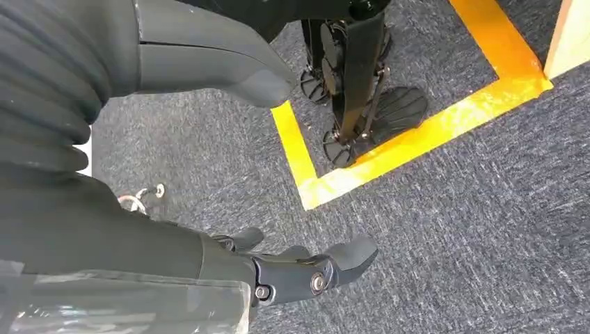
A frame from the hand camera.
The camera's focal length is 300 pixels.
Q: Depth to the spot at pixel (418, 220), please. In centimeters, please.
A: 57.1
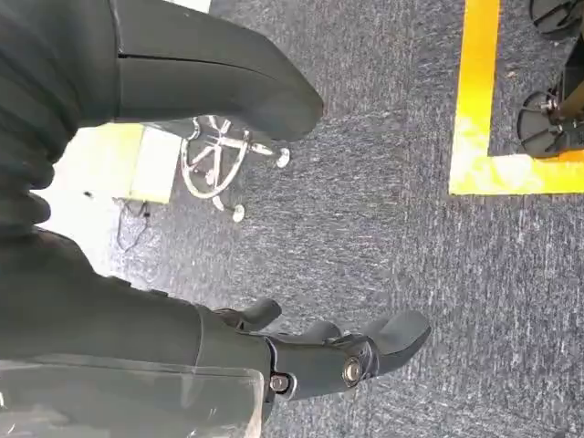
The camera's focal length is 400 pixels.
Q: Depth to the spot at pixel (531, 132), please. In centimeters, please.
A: 52.1
